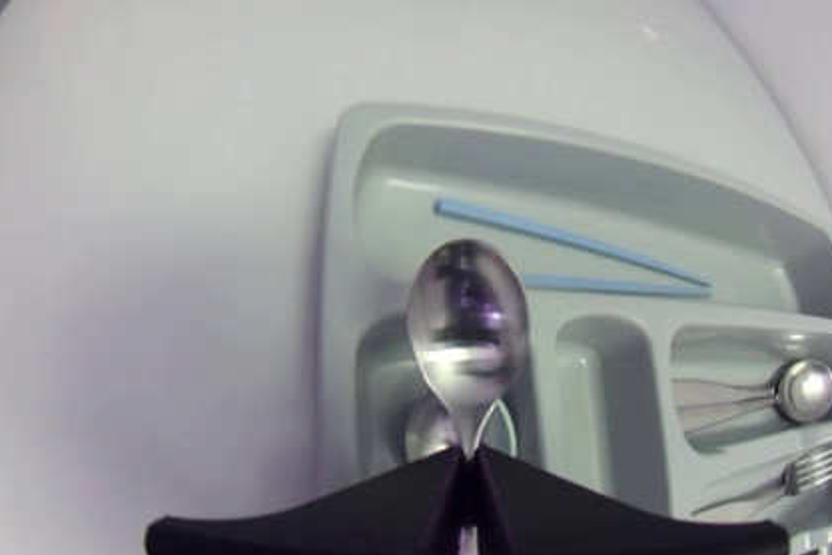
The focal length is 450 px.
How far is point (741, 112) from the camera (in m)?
0.396
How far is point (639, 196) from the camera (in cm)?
22.0
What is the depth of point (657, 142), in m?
0.293
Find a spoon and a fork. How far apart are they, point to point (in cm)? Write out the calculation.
Spoon: at (467, 306), depth: about 10.9 cm
Fork: at (815, 468), depth: about 24.1 cm
Gap across the image: about 25.8 cm
Depth gap = 24.1 - 10.9 = 13.2 cm
Distance = sqrt(gap across the image^2 + depth gap^2) = sqrt(25.8^2 + 13.2^2) = 29.0 cm
